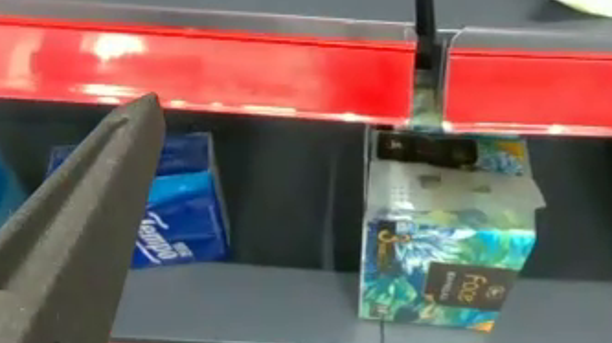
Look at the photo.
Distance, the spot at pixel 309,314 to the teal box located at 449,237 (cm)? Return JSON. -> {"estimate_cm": 21.9}
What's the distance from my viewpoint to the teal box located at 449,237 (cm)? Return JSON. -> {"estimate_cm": 47.0}
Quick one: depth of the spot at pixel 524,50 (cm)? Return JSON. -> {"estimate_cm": 26.6}
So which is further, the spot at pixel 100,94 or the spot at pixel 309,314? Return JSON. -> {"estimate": "spot at pixel 309,314"}
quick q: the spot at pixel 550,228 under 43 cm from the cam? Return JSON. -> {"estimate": false}
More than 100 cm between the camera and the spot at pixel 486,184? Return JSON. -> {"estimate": false}
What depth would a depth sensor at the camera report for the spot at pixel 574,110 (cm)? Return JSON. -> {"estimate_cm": 27.5}
